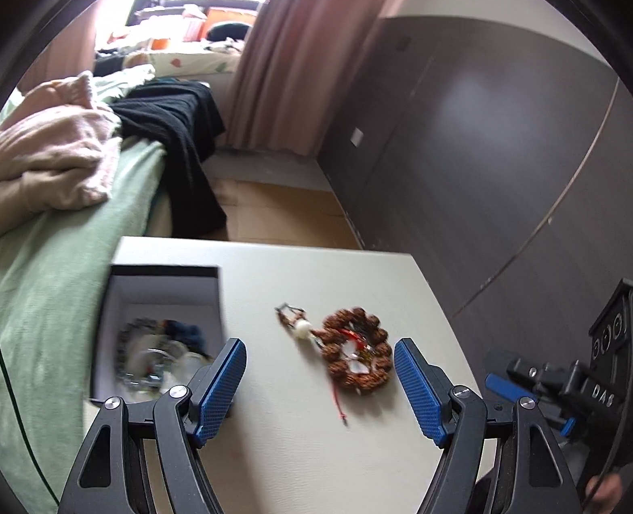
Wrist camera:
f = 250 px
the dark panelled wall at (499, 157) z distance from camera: 52.7 centimeters
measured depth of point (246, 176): 128.1 centimeters
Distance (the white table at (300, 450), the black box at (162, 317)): 17.3 centimeters
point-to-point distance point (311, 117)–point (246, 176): 56.6 centimeters
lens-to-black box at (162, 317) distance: 19.8 centimeters
